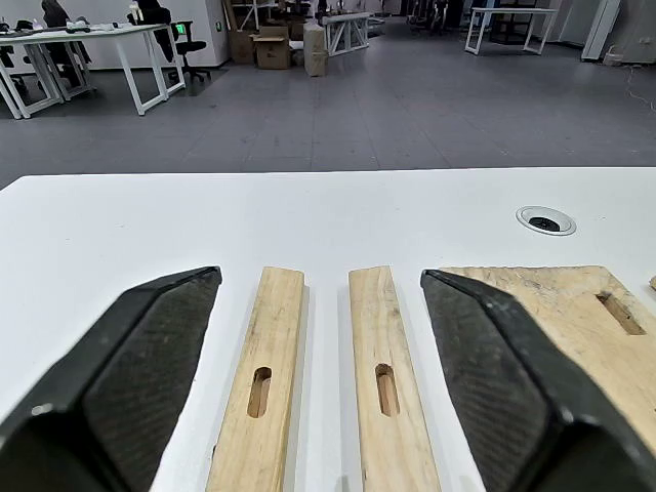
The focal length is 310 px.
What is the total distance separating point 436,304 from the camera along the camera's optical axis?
88 millimetres

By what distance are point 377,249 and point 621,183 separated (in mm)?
366

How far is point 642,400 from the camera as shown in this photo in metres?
0.171

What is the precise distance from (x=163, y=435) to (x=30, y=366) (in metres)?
0.235

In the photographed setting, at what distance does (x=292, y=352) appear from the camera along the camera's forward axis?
199mm

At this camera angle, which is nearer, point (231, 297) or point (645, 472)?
point (645, 472)

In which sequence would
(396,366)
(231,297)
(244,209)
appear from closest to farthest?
(396,366) → (231,297) → (244,209)

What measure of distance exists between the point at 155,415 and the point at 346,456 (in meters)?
0.143

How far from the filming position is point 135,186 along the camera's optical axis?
41.9cm

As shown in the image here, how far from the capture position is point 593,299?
228mm

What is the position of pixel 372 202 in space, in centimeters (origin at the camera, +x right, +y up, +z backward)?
(5.3, 7.6, -38.5)

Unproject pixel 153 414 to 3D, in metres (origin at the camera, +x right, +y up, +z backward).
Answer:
(-0.036, -0.031, -0.063)

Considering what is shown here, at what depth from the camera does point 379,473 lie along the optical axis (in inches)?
5.94

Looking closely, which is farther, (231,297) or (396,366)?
(231,297)

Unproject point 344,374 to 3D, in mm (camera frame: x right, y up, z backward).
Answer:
(10, -76, -212)

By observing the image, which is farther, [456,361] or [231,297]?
[231,297]

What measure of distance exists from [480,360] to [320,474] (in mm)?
145

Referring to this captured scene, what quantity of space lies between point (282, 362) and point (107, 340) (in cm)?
14.5

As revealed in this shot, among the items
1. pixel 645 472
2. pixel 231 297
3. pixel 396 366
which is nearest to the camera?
pixel 645 472

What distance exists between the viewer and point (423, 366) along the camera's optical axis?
217mm

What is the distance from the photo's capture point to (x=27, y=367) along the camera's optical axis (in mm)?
217

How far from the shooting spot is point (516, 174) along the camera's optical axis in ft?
1.432

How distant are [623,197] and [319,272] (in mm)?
401
